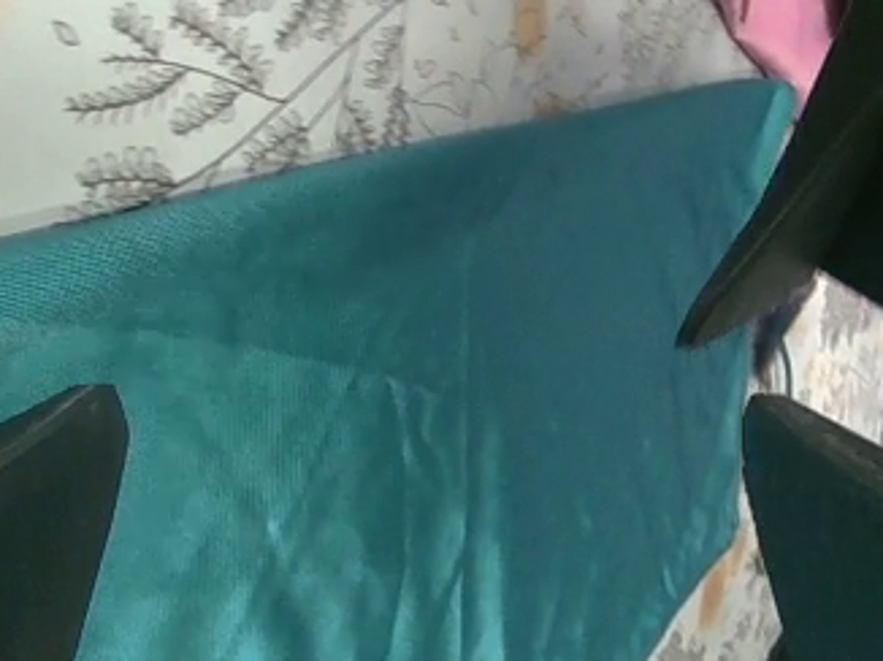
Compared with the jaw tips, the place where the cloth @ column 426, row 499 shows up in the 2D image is lower.
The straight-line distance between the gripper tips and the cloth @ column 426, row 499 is 12.7 centimeters.
